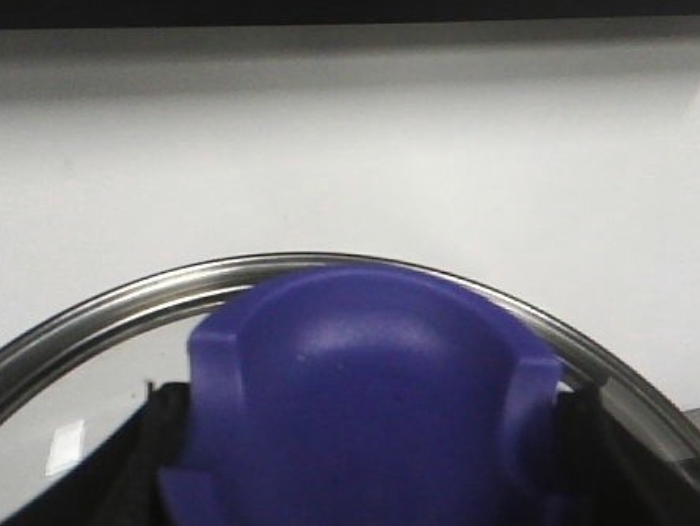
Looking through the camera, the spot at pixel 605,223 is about 46.9 cm away.
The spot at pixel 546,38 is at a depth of 40.7 cm.
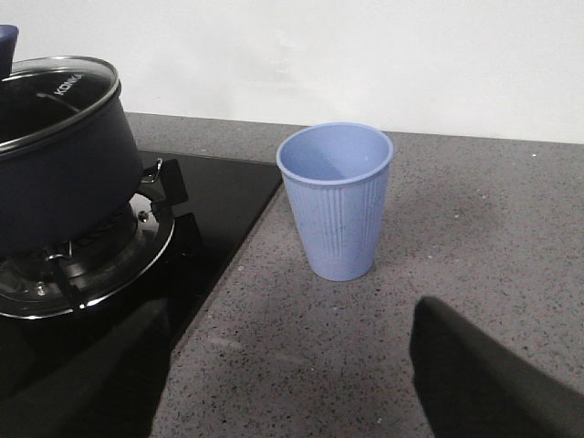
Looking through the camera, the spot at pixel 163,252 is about 40.3 cm away.
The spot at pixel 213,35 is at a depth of 54.6 cm.
